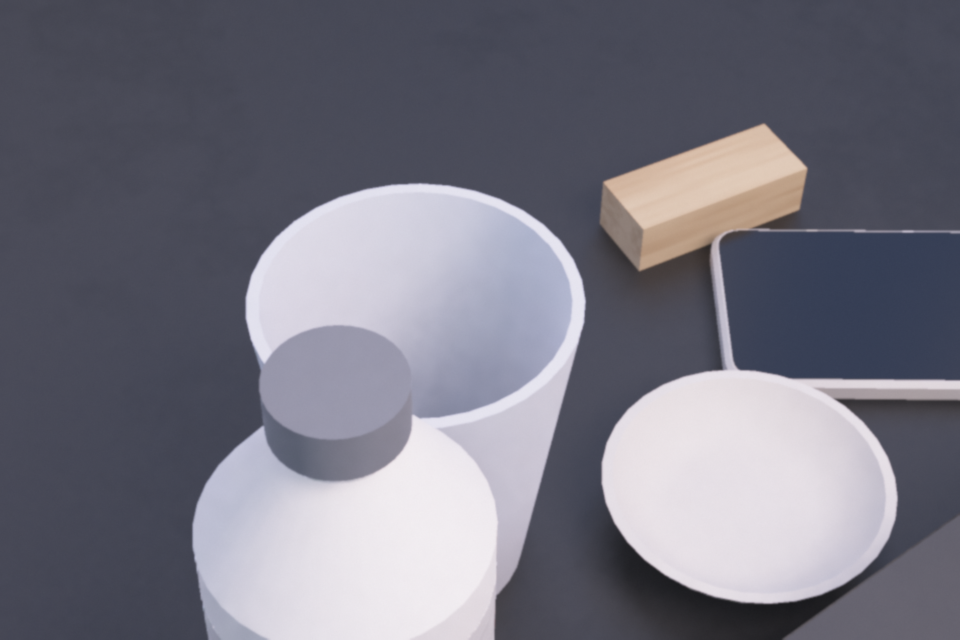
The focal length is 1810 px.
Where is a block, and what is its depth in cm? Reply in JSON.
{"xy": [701, 196], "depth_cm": 59.1}
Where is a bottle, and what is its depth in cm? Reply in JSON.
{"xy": [345, 508], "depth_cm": 36.1}
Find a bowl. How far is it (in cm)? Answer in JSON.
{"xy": [749, 486], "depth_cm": 52.8}
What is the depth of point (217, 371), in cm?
56.2
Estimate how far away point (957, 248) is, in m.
0.592
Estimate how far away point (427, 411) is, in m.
0.523
